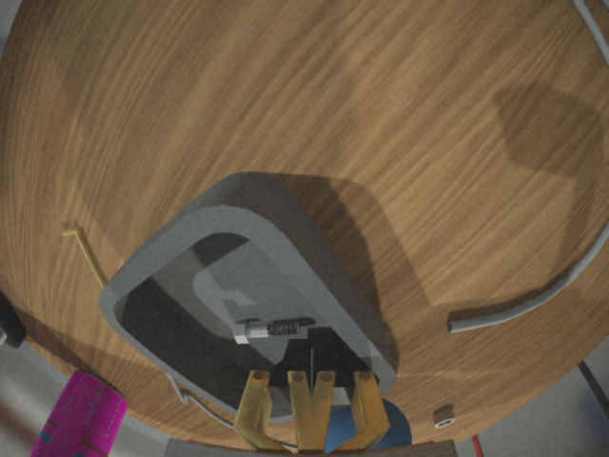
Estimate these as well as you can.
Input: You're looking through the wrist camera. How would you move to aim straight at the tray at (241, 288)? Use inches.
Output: Shift 1.2 inches left and 1.2 inches up.
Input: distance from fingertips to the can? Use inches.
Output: approx 8.5 inches
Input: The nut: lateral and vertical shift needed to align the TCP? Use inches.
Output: 4.6 inches right and 4.9 inches down, roughly.
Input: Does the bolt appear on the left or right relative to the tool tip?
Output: Easy: left.
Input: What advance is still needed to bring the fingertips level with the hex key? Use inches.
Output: Still 0.3 inches.
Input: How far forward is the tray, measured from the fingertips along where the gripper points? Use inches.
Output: Looks like 0.3 inches.
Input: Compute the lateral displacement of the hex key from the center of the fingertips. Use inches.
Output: Something like 4.5 inches left.
